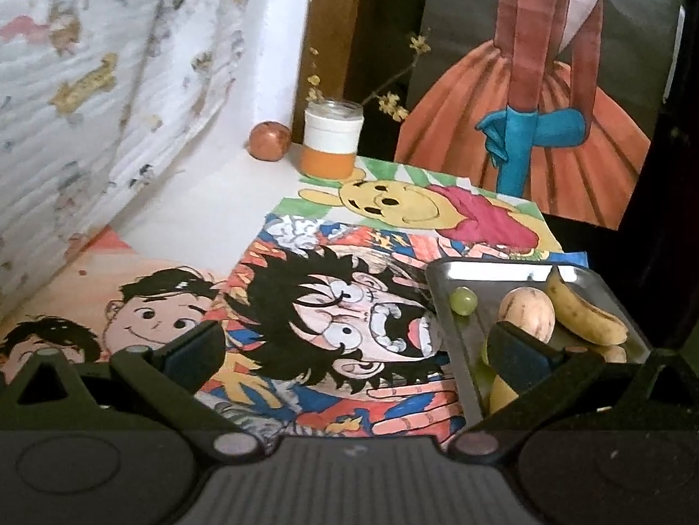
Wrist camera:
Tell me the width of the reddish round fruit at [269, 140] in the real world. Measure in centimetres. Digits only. 7
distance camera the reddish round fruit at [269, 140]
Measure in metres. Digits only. 0.61
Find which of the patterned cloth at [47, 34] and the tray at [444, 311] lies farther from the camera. tray
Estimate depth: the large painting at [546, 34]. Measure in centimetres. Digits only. 74
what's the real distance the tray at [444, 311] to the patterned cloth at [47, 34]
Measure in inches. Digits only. 14
